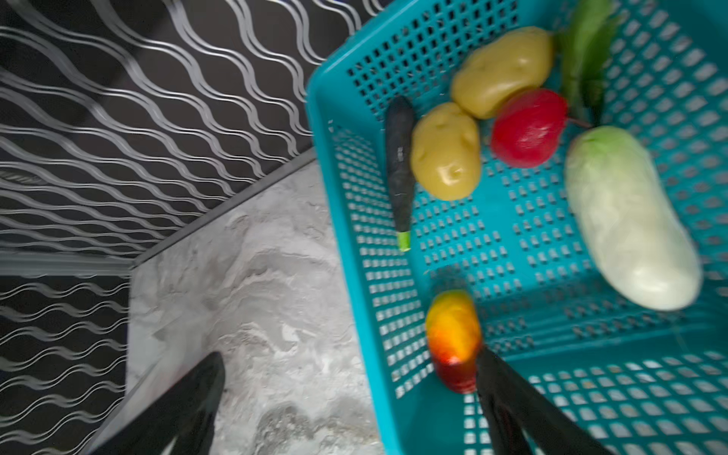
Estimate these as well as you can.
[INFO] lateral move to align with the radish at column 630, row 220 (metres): right 0.196
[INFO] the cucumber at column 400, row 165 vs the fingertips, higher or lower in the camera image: higher
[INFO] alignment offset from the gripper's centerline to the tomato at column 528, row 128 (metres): right 0.148; up 0.057
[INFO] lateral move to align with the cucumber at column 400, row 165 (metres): right 0.058
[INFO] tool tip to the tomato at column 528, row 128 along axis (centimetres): 15.5
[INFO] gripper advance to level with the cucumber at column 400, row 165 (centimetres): 21.7
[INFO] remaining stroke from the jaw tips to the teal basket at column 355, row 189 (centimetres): 18.7
